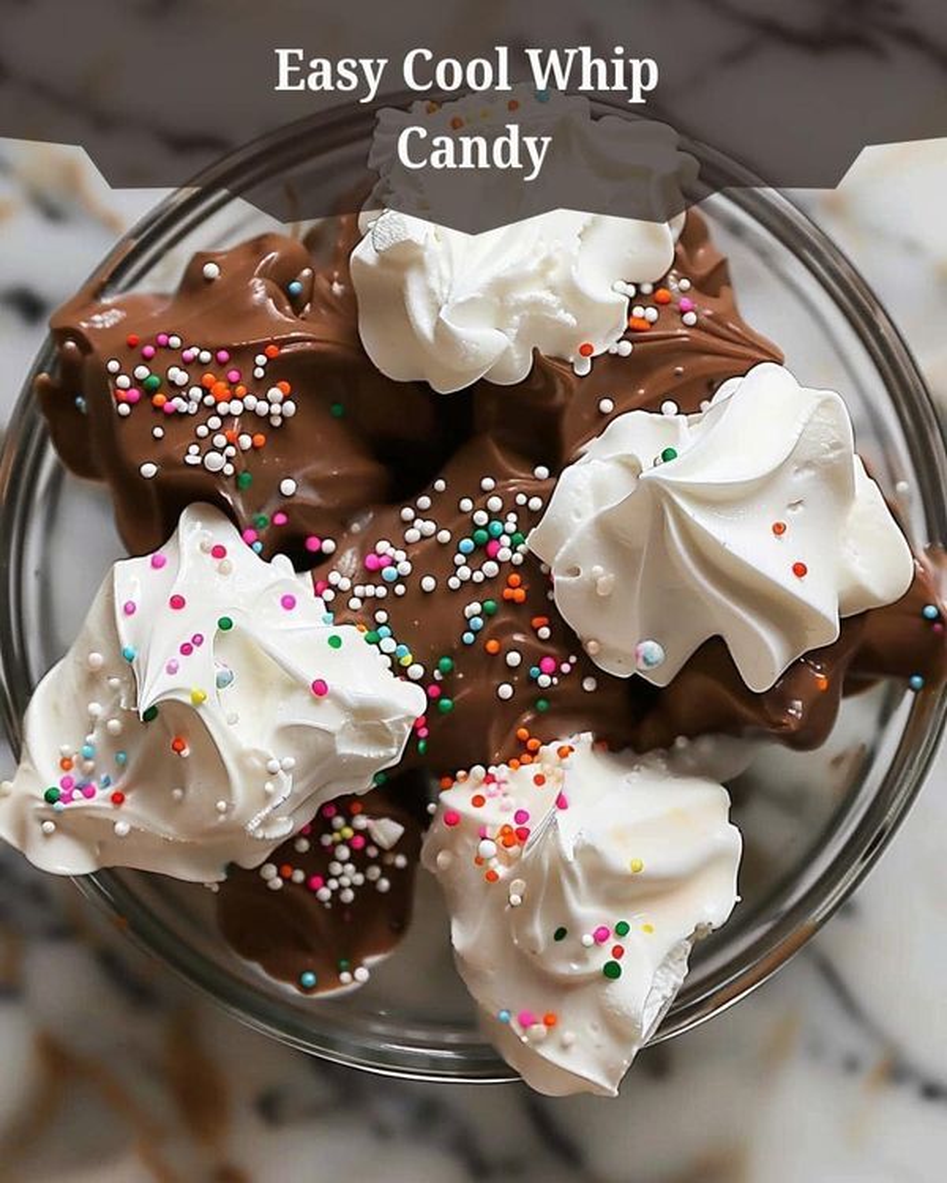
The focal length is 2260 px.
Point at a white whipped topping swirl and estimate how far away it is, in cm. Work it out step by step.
Pixel: (722, 533)
Edge pixels: (554, 574), (879, 496)
Apparent size = √((879 − 554)² + (574 − 496)²) = 334 px
Real size ≈ 4.8 cm
Depth = focal length × real size ÷ apparent size = 2260 × 4.8 ÷ 334 = 32.5 cm
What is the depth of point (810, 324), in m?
0.376
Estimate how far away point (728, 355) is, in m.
0.340
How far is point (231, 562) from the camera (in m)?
0.330
